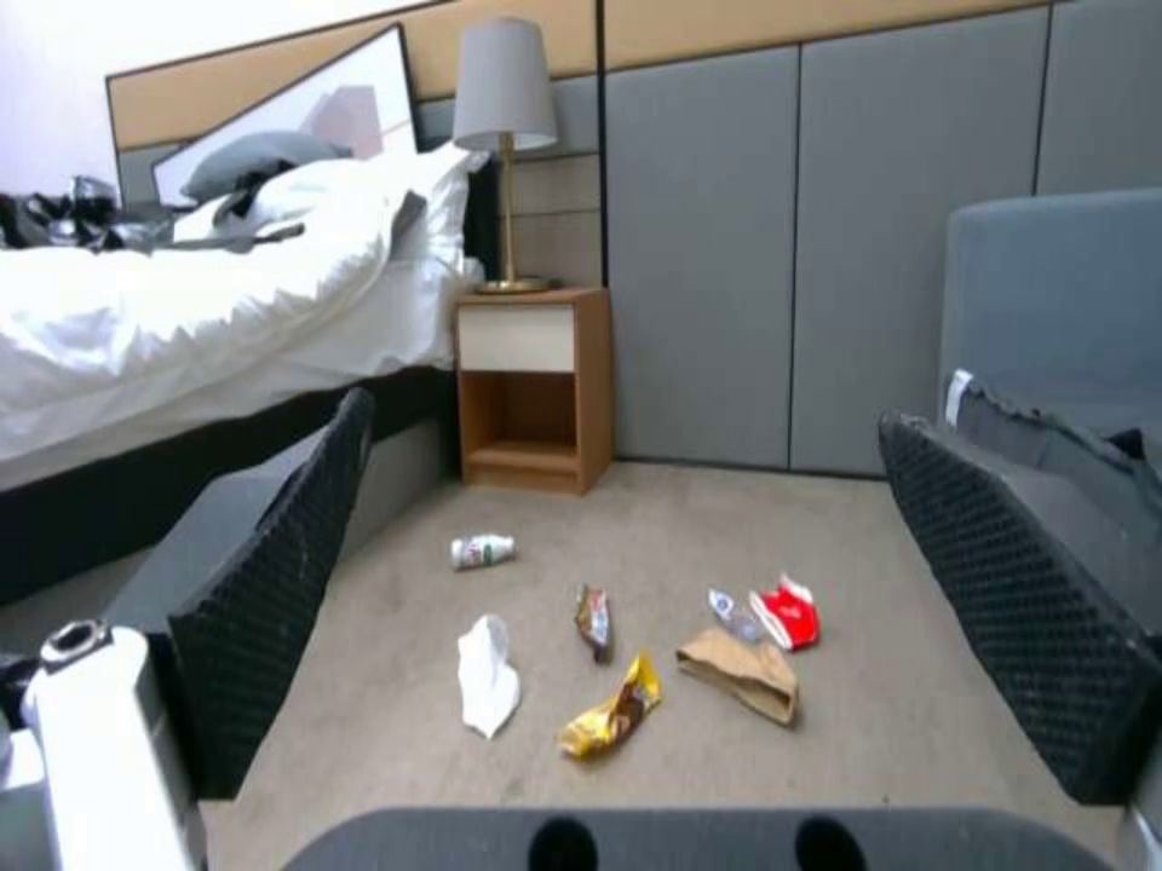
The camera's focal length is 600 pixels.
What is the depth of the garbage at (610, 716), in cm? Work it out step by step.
True span ≈ 16.9 cm
Edges: (571, 755), (655, 674)
Span in the image = √((655 − 571)² + (755 − 674)²) = 117 px
Distance from the camera = focal length × true span ÷ span in the image = 600 × 16.9 ÷ 117 = 86.7 cm
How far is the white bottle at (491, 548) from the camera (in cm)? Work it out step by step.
True span ≈ 13.9 cm
Edges: (450, 554), (515, 546)
Span in the image = √((515 − 450)² + (554 − 546)²) = 65 px
Distance from the camera = focal length × true span ÷ span in the image = 600 × 13.9 ÷ 65 = 128.3 cm
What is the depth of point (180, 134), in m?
2.188
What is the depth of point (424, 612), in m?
1.130
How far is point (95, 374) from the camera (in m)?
0.804
